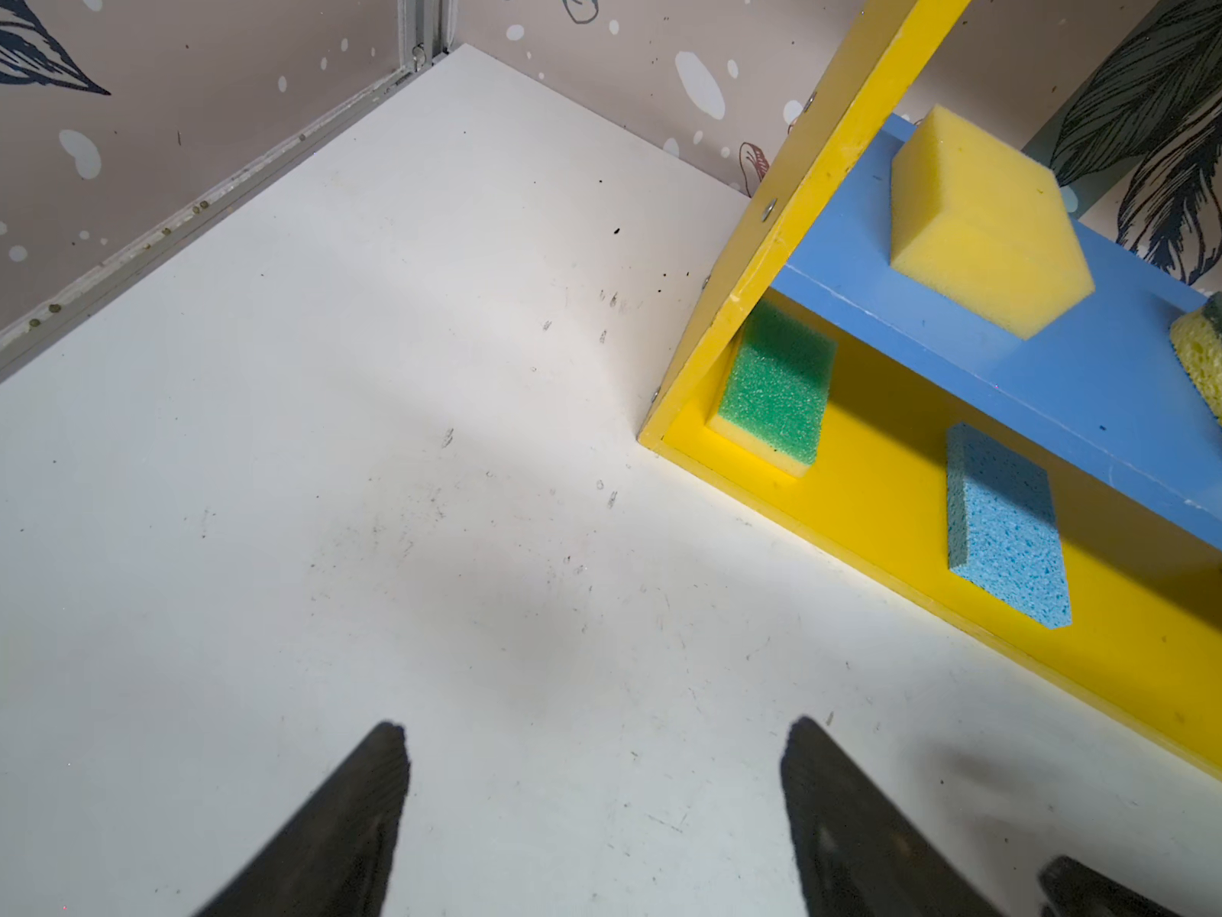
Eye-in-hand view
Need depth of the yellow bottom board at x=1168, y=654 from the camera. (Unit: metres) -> ~0.350m
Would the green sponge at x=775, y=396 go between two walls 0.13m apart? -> Yes
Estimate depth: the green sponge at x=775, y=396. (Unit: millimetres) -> ~333mm
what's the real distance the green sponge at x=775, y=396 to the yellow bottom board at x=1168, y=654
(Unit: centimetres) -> ~31.9cm
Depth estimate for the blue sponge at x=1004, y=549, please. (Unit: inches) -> ~13.1in
